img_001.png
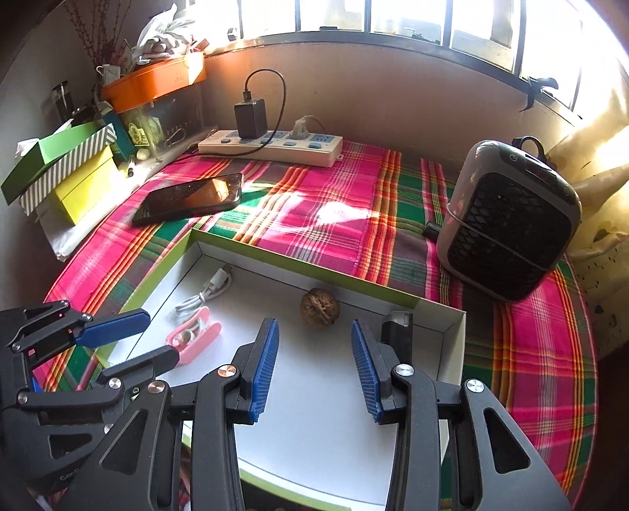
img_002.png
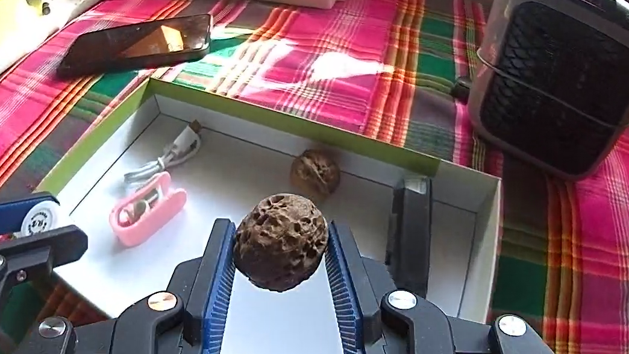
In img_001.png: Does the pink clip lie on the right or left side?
left
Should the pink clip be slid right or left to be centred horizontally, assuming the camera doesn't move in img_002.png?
right
